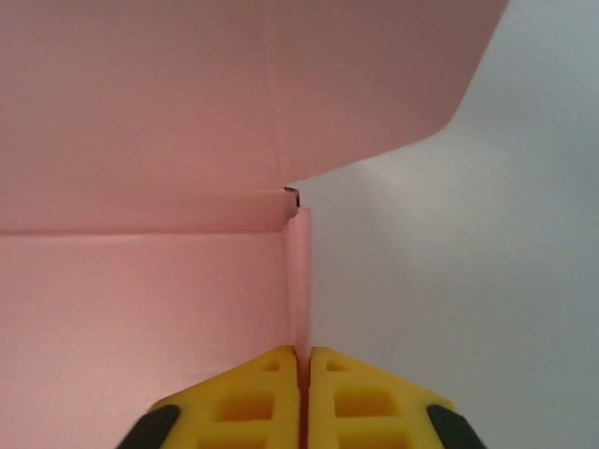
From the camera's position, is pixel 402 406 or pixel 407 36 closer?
pixel 402 406

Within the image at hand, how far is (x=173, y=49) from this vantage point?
0.401ft

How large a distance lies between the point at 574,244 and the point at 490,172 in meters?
0.035

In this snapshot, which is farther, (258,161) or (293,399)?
(258,161)

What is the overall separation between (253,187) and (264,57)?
4.4 centimetres

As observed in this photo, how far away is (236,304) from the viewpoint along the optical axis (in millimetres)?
122

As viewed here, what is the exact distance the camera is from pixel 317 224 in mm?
121

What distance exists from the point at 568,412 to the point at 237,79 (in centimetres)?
15.0

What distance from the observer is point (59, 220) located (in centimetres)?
12.6

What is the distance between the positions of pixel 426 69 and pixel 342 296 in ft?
0.266

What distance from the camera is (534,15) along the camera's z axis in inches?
4.96

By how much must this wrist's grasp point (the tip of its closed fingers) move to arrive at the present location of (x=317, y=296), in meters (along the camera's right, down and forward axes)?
(0.004, -0.012, 0.025)

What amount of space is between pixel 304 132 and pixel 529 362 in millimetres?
103

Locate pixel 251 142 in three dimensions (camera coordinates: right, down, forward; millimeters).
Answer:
(-17, -28, 124)

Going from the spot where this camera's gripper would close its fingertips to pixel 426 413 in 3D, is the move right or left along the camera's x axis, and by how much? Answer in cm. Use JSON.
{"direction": "right", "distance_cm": 2.0}

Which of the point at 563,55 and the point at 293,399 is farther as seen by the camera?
the point at 563,55

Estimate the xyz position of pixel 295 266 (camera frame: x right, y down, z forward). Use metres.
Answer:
(-0.002, 0.014, 0.122)

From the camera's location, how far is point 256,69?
0.123 metres

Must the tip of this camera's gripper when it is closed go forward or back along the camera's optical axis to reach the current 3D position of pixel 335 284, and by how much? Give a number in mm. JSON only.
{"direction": "forward", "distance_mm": 25}

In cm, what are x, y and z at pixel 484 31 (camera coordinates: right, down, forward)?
(6.2, -6.5, 12.3)

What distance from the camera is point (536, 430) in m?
0.112

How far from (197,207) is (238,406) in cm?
7.1

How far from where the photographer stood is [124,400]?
12.0 cm

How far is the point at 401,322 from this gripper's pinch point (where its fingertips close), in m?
0.039

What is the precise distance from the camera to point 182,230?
12.5cm
